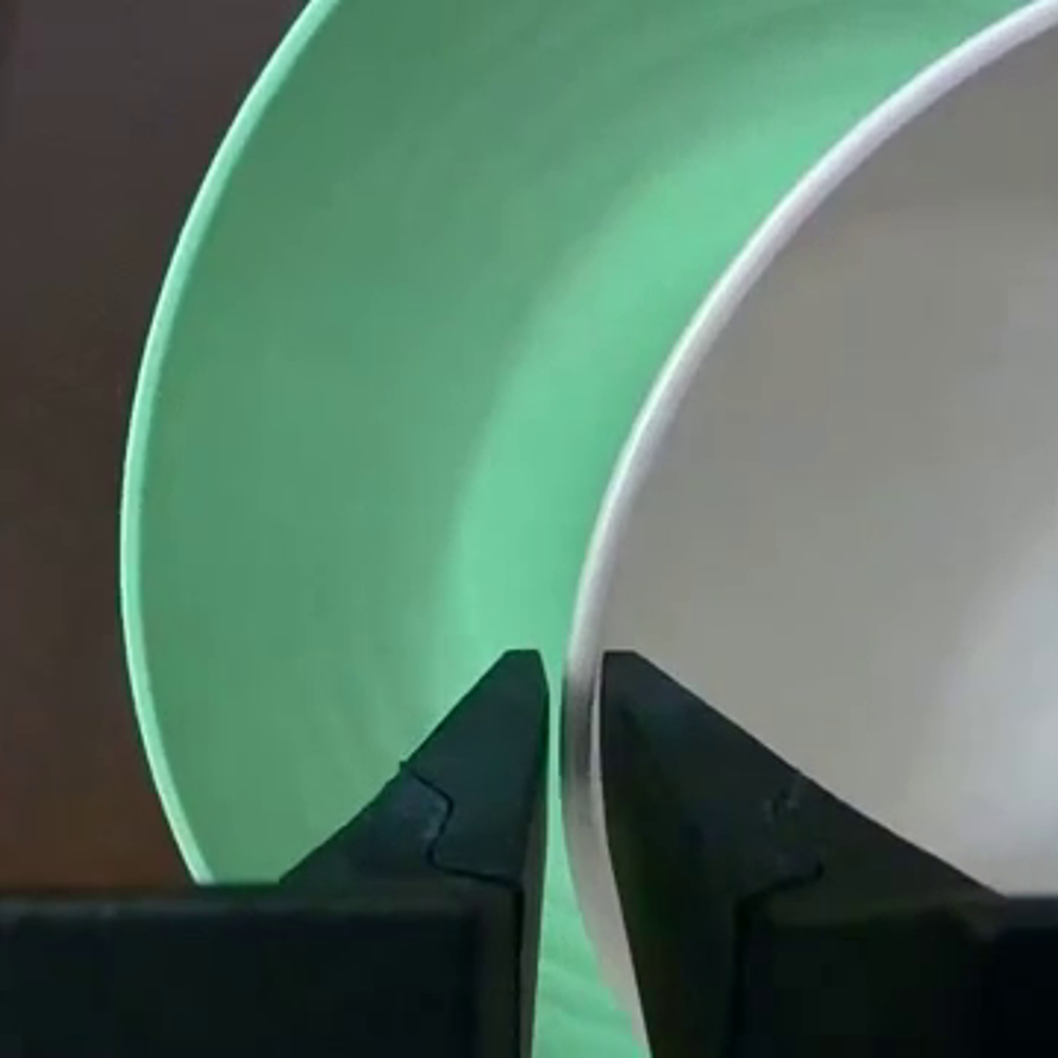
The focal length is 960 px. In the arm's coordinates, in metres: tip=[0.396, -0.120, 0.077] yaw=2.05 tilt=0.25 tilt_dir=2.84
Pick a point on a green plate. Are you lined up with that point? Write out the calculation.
Green plate: pixel (501, 174)
Going straight down, the gripper lands at: (487, 579)
Gap right in the picture: about 0.001 m
Gap up in the picture: about 0.068 m
Picture right, in the arm's axes = (cos(yaw), sin(yaw)) = (cos(2.05), sin(2.05)) = (-0.461, 0.887)
Picture up, in the arm's axes = (-sin(yaw), cos(yaw)) = (-0.887, -0.461)
Move = gap right * picture right + gap up * picture up = 0.001 * (-0.461, 0.887) + 0.068 * (-0.887, -0.461) = (-0.061, -0.030) m
Target = tip + move = (0.396, -0.120) + (-0.061, -0.030) = (0.335, -0.150) m
Distance to move = sqrt((-0.061)^2 + (-0.030)^2) = 0.068 m
Lined up (within 0.02 m)? 0.068 >= 0.02, so no
